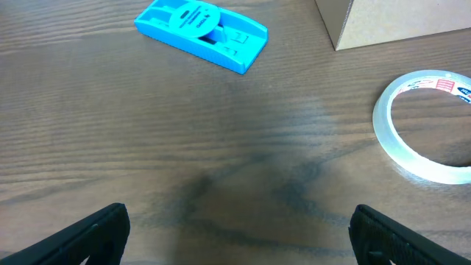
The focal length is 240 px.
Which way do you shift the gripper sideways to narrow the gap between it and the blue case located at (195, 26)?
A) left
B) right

A) left

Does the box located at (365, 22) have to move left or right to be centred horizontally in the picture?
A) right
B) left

B) left

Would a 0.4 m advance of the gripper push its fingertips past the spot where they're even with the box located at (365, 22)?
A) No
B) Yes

B) Yes

